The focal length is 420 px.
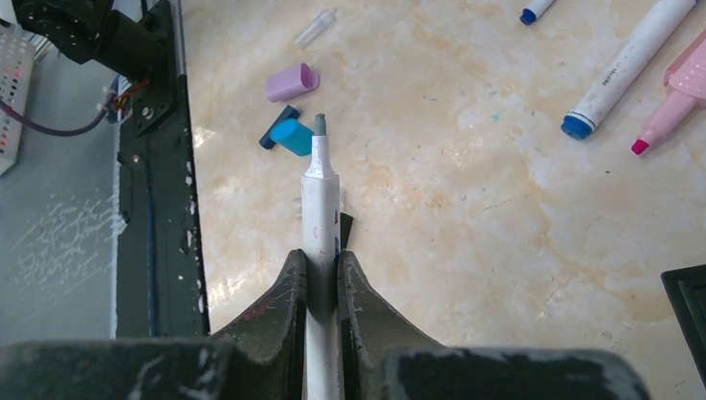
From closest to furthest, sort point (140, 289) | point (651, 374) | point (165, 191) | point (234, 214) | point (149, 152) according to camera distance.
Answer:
point (651, 374)
point (234, 214)
point (140, 289)
point (165, 191)
point (149, 152)

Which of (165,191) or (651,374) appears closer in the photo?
(651,374)

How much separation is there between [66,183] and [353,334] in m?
0.603

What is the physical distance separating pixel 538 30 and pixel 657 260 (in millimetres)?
145

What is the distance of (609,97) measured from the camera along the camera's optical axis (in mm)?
207

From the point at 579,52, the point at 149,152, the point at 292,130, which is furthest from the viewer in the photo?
the point at 149,152

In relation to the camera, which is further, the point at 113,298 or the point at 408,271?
the point at 113,298

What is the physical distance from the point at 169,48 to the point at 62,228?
264 millimetres

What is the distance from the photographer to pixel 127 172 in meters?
0.455

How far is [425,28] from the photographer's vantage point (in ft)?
0.973

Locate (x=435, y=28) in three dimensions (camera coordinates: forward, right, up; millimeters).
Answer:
(292, 58, 120)

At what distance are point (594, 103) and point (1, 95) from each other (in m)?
0.880

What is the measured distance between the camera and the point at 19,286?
0.525m

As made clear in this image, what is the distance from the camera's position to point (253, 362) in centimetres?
4.1

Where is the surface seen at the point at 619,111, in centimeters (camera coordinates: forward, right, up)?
(21.4, 13.5, 4.5)

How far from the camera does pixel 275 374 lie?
0.042 metres

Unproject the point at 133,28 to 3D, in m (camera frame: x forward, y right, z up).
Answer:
(0.455, -0.248, 0.193)

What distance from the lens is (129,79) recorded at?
486 millimetres

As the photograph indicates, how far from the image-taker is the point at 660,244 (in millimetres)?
188

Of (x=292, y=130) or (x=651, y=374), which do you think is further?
(x=292, y=130)

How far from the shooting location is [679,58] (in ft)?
0.646

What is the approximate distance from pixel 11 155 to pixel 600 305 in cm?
83.9

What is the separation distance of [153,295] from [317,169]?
31.1 centimetres
